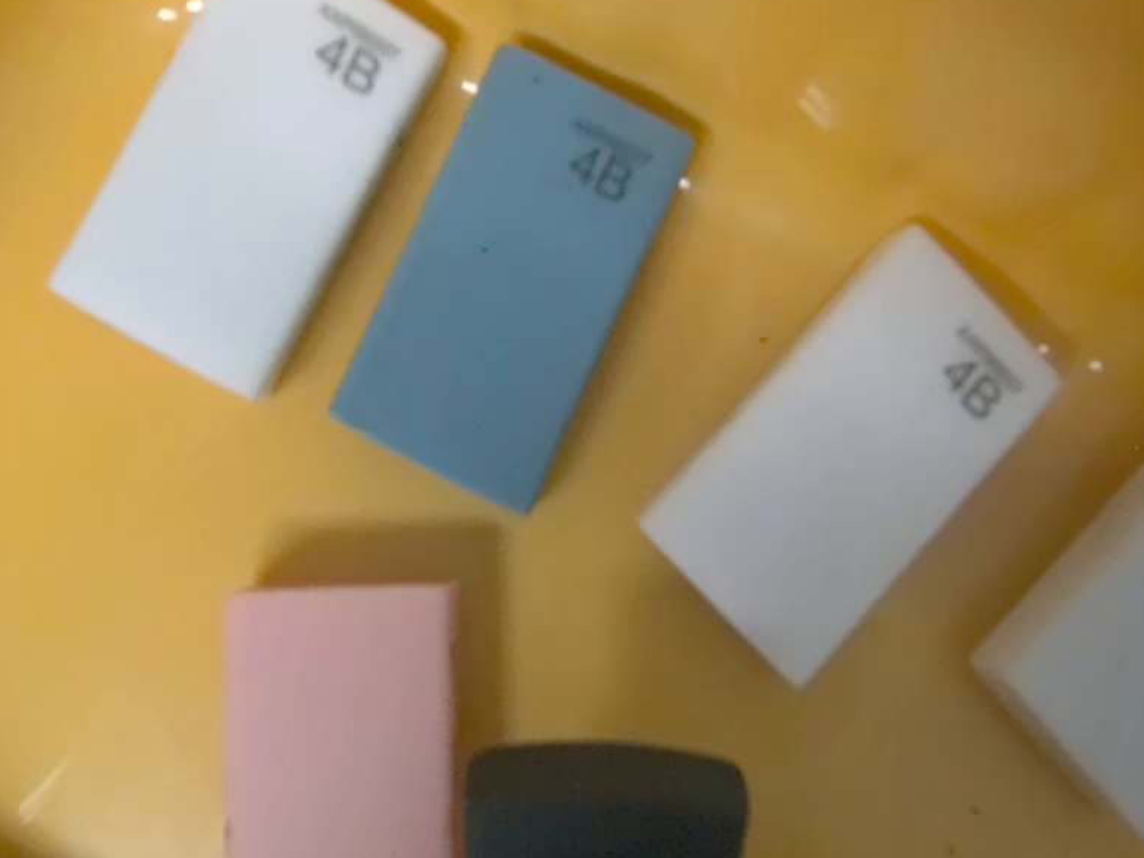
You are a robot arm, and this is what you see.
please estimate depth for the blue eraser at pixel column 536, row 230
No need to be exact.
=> About 11 centimeters
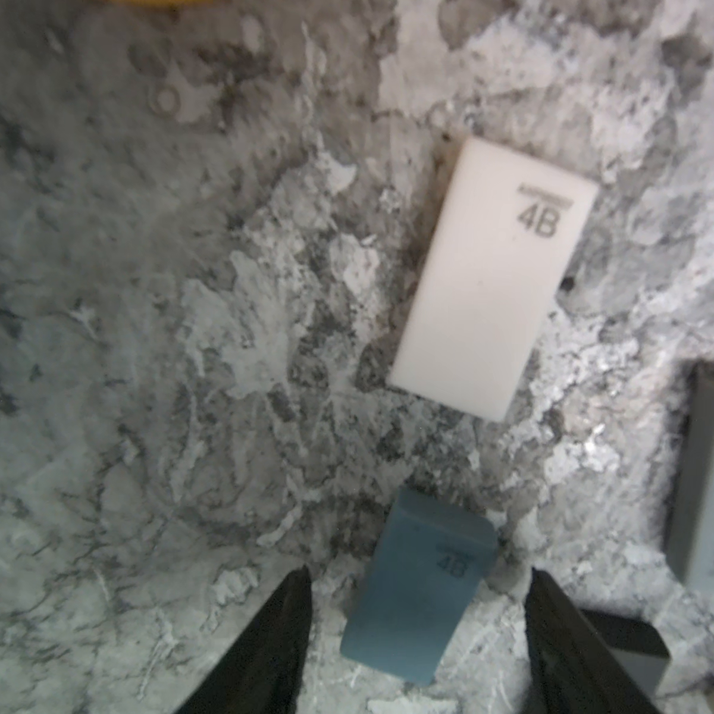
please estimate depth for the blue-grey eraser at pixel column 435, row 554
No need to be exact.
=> About 9 centimeters
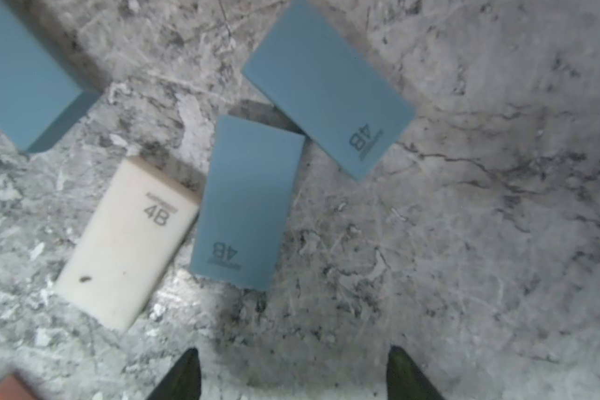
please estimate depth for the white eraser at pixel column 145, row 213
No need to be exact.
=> About 9 centimeters
